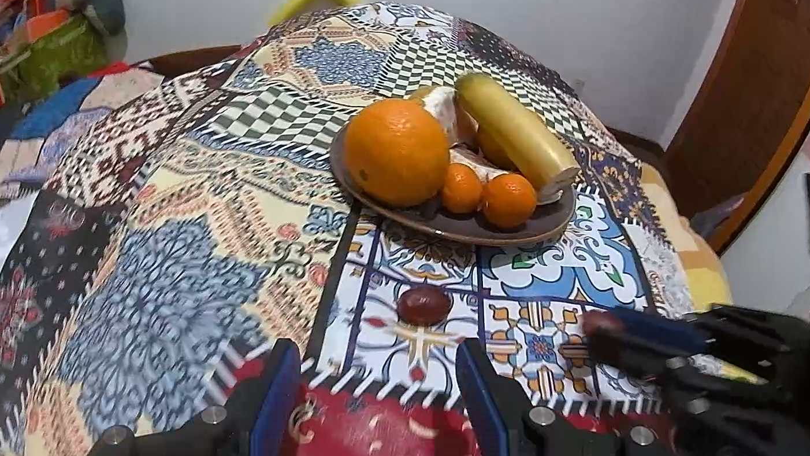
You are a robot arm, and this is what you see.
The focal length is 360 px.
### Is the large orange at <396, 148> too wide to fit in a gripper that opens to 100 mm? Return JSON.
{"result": false}

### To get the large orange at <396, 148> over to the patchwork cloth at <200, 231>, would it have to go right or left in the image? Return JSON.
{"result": "left"}

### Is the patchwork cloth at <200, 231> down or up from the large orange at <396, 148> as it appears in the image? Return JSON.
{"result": "down"}

